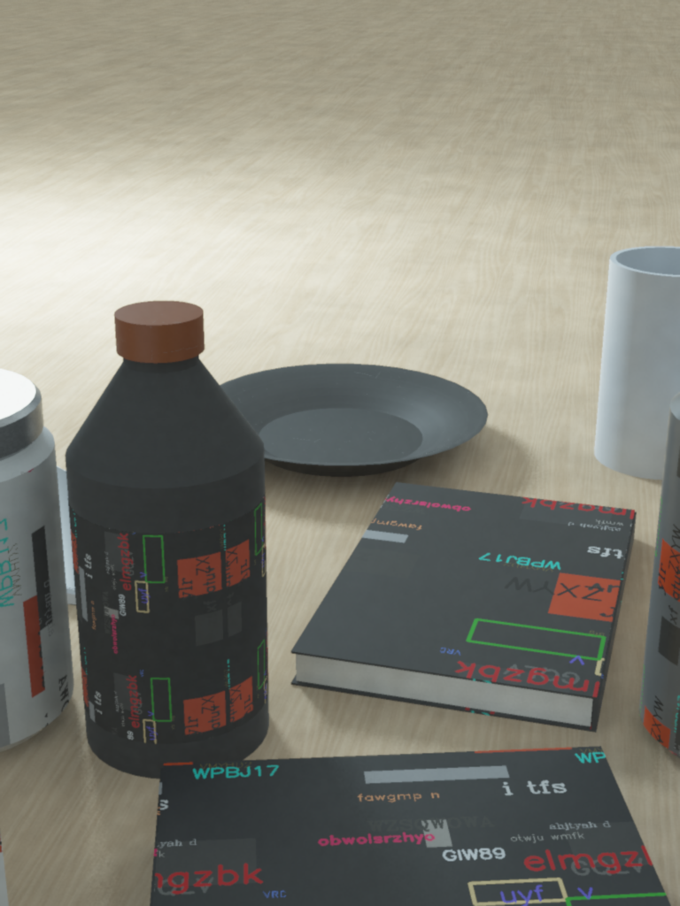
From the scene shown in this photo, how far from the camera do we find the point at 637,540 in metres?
0.673

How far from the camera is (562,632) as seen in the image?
1.827 feet

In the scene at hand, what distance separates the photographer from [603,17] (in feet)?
12.225

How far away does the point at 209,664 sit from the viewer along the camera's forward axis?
1.558 ft

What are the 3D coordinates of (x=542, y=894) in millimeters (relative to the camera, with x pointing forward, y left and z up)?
(389, -58, -126)

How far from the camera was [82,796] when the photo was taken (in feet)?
1.570

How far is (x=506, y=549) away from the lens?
2.058 ft

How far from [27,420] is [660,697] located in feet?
0.810

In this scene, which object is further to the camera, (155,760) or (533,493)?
(533,493)

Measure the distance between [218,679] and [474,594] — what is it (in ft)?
0.488

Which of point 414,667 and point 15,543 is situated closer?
point 15,543

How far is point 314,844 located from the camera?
0.409m

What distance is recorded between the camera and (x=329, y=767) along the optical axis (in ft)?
1.461

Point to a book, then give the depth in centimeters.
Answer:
(475, 606), 57.7 centimeters

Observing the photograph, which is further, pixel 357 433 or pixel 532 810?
pixel 357 433

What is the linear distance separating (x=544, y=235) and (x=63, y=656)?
34.39 inches

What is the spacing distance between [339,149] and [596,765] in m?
1.368

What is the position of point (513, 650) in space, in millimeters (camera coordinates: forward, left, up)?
(543, -69, -79)
